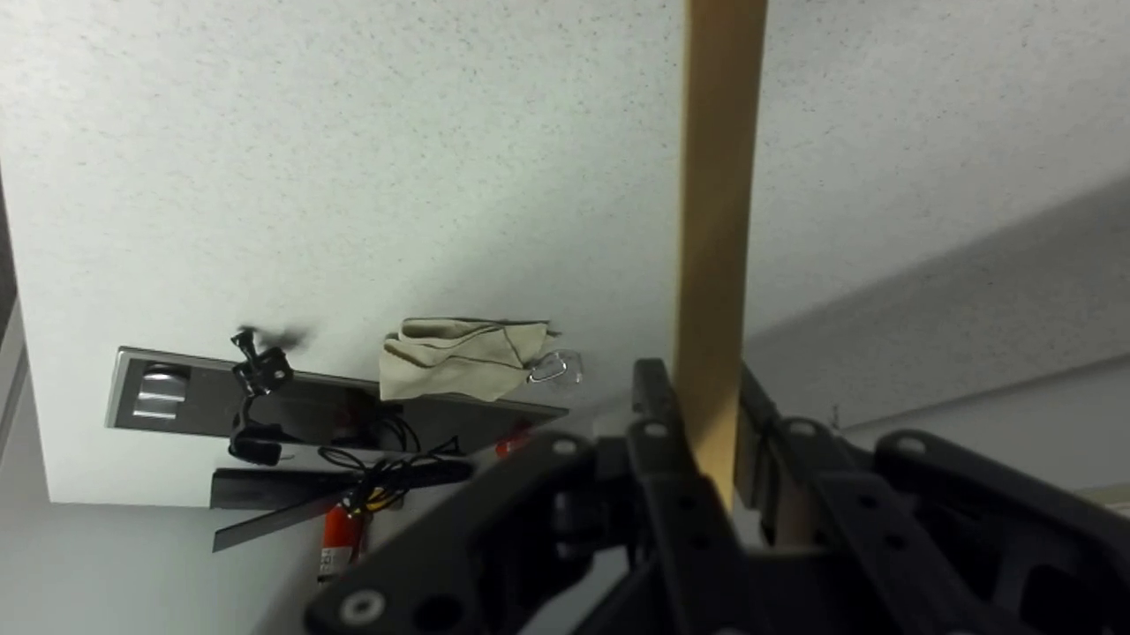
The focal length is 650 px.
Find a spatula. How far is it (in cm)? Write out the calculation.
Location: (718, 175)
Edges: (679, 253), (746, 256)
Apparent size = √((746 - 679)² + (256 - 253)²) = 67 px
Actual size ≈ 1.3 cm
Distance = focal length · actual size / apparent size = 650 · 1.3 / 67 = 12.6 cm
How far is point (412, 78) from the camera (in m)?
0.32
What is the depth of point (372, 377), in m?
0.70
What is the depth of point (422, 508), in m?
1.28
